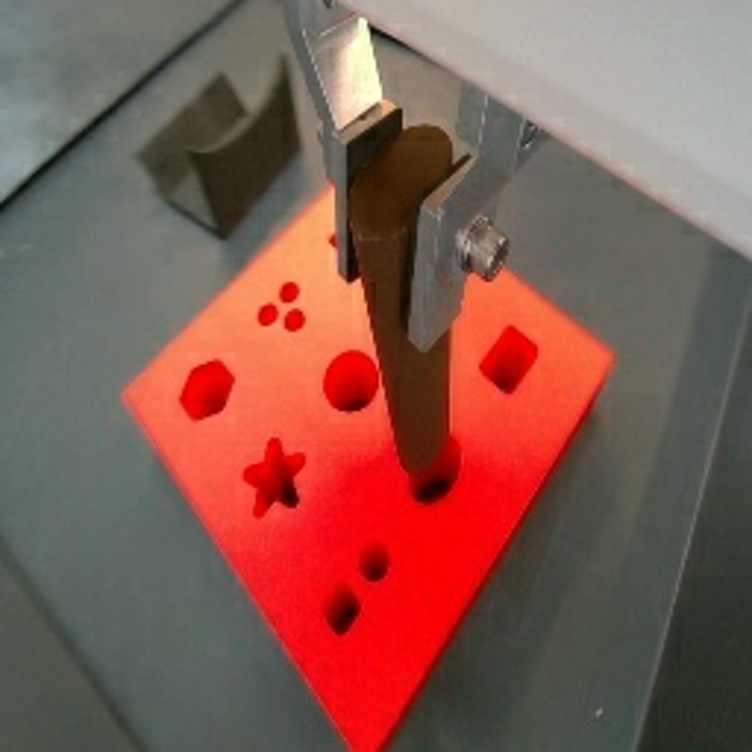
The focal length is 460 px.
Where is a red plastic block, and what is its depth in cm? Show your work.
Position in the image: (268, 412)
Edges: (167, 346), (500, 551)
Apparent size = sqrt((500 - 167)^2 + (551 - 346)^2) = 391 px
Physical size ≈ 23.8 cm
Depth = focal length * physical size / apparent size = 460 * 23.8 / 391 = 28.0 cm
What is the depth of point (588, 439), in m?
0.321
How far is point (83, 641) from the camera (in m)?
0.289
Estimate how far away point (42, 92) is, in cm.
49.6
